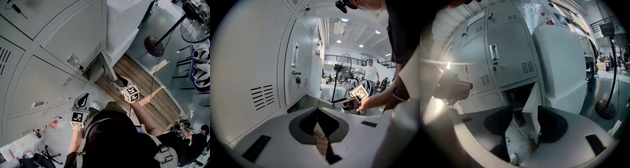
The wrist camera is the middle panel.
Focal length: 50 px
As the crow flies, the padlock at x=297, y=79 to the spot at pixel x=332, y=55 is 252.4 inches.
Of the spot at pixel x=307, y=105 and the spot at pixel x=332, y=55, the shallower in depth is the spot at pixel x=307, y=105.
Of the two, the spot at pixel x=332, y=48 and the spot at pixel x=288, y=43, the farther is the spot at pixel x=332, y=48.
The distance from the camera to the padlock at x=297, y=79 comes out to 7.4 inches.
